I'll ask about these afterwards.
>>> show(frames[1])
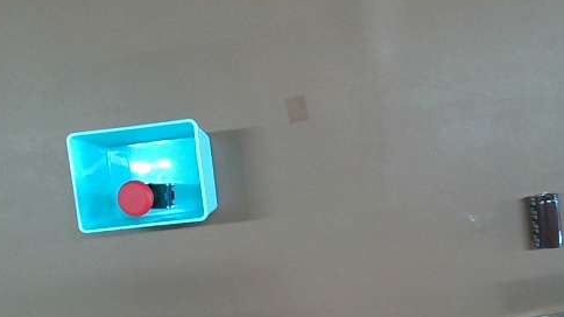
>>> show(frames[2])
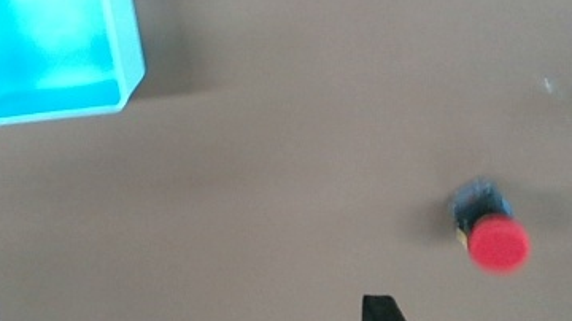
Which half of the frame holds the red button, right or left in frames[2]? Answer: right
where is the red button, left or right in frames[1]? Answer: left
